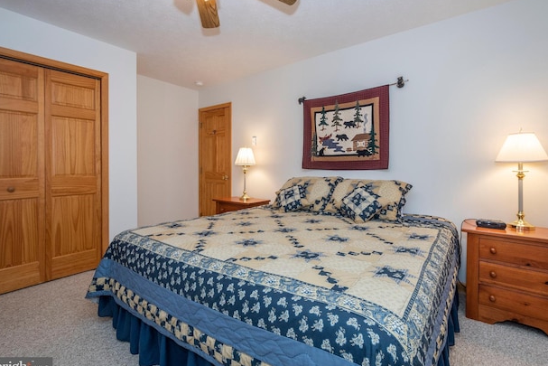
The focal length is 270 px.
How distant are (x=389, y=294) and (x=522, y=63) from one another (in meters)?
2.41

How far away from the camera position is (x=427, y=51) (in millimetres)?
2581

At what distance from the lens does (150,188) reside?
4.30 m

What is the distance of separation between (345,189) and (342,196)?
100 mm

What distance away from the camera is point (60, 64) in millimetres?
2782

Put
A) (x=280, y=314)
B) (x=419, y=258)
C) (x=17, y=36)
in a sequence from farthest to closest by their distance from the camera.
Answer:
(x=17, y=36) → (x=419, y=258) → (x=280, y=314)

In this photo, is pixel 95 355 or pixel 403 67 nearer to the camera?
pixel 95 355

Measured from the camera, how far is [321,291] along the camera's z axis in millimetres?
997

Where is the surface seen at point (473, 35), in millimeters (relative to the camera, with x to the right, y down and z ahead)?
(1748, -1287, 2355)

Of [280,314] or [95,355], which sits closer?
[280,314]

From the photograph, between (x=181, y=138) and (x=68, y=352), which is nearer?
(x=68, y=352)

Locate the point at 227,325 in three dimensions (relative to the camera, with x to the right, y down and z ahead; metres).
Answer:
(-0.19, 0.59, 1.12)

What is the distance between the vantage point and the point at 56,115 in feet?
9.19

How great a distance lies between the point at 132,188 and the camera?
3.34 m

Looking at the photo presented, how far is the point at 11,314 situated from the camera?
2126 millimetres

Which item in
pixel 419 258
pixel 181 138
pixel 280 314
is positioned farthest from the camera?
pixel 181 138

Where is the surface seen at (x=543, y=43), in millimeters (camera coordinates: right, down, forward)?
(2104, -1086, 2093)

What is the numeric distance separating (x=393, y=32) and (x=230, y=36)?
1.66 metres

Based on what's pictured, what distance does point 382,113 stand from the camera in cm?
281

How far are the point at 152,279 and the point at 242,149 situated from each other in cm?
249

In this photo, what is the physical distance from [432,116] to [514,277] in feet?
4.89

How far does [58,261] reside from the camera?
9.29 feet

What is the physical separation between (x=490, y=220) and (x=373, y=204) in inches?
35.3
